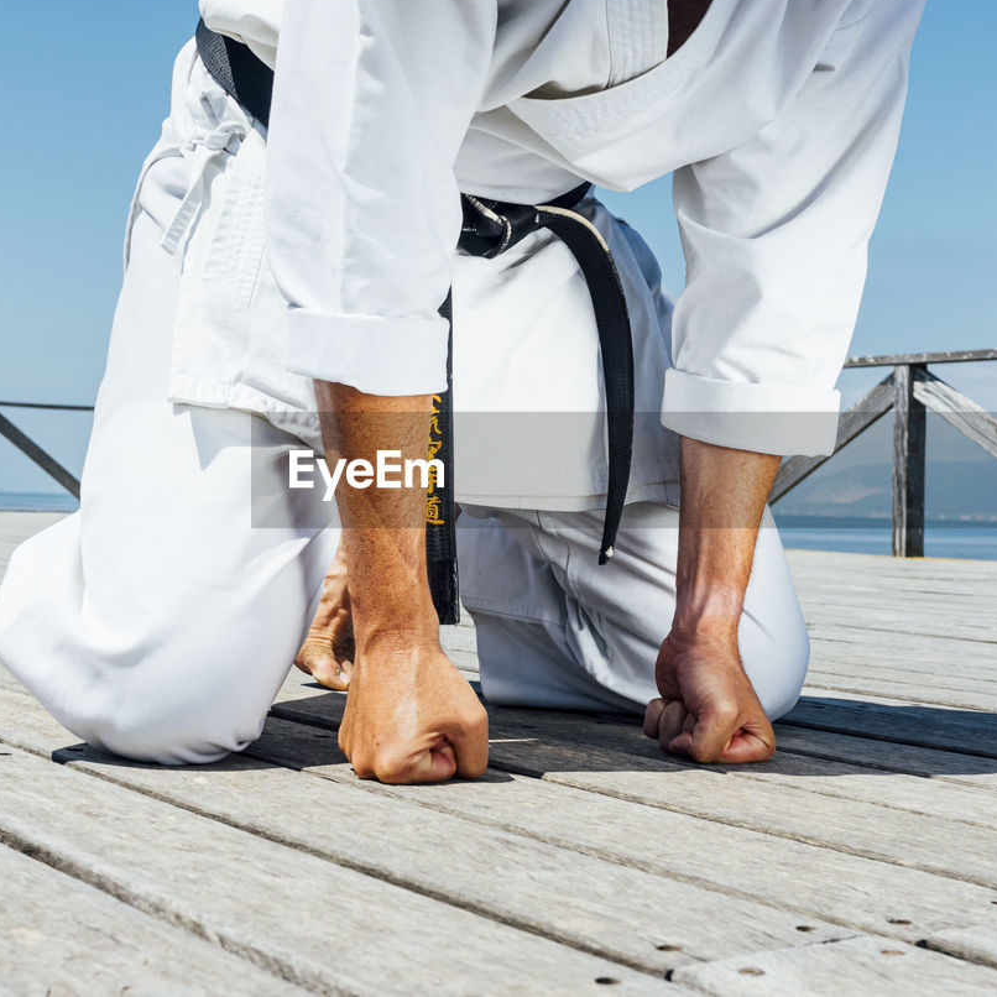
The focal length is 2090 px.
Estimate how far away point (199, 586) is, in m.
1.348
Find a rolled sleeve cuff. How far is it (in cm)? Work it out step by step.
Position in the image: (752, 415)
Edge pixels: (662, 403), (835, 426)
Span in the image = √((835 - 662)² + (426 - 403)²) = 175 px
True span ≈ 12.3 cm
Depth = focal length · true span / span in the image = 2090 · 12.3 / 175 = 146.9 cm
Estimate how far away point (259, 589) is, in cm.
135.7
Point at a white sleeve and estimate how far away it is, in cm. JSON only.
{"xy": [787, 248], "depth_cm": 146.4}
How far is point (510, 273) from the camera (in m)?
1.557
